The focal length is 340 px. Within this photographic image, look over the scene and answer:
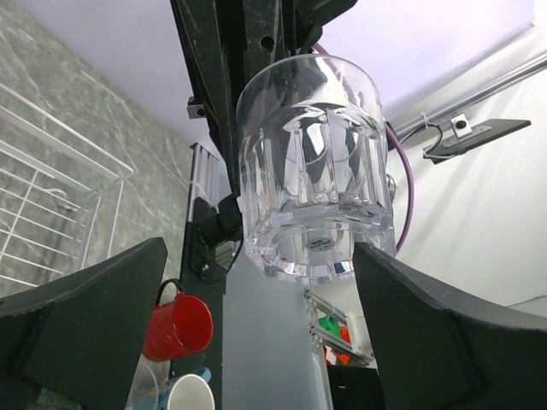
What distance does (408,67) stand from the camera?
33.22 inches

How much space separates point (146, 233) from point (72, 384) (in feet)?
1.888

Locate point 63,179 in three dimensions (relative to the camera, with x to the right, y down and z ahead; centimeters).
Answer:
(-33.0, -4.3, 52.5)

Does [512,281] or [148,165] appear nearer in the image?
[148,165]

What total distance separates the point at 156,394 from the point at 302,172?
16.40 inches

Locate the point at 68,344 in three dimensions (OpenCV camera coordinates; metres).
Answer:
(-0.049, 0.033, 0.080)

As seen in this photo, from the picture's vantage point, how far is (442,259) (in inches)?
65.05

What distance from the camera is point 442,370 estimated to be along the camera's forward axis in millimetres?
72

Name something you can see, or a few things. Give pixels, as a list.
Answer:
- cable [410,184]

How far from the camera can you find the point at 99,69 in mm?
714

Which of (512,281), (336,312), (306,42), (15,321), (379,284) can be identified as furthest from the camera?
(512,281)

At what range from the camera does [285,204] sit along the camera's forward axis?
13.4 centimetres

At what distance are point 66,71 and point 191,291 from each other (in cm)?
48.6

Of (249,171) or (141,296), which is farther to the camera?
(249,171)

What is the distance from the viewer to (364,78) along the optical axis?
6.47 inches

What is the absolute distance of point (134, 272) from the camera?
4.61 inches

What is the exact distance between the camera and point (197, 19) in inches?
6.88

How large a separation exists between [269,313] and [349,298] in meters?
0.835
